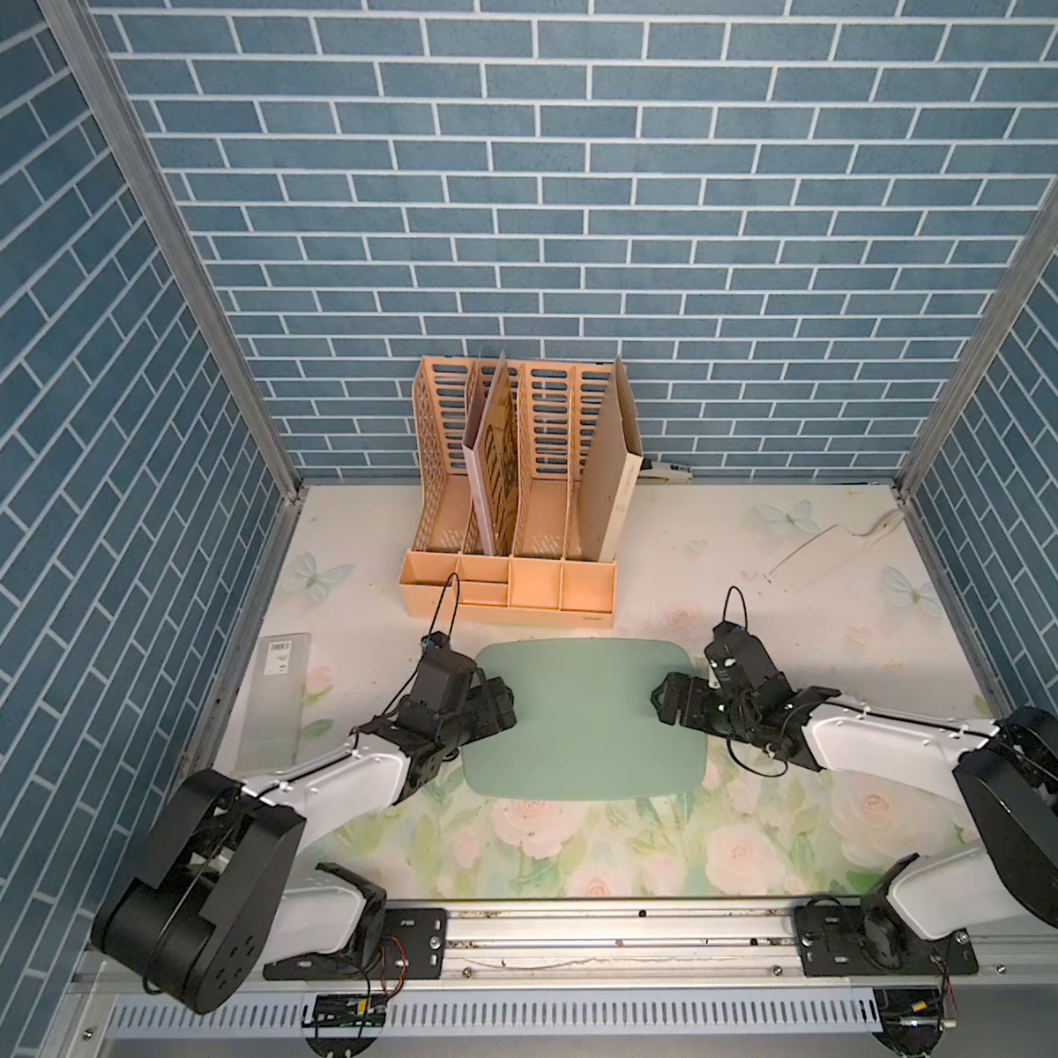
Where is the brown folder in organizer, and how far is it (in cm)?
(494, 491), 95.9 cm
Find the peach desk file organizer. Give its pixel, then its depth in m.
(518, 496), 1.062 m
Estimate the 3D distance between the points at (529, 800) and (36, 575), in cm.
61.5
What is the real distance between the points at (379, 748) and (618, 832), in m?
0.356
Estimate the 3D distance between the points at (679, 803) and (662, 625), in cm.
28.1
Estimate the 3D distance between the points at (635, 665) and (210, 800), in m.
0.647
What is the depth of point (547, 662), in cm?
99.5
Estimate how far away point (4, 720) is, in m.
0.643
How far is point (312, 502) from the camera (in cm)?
121.2
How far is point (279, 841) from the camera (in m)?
0.437
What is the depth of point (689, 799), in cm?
86.6
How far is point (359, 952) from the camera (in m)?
0.662
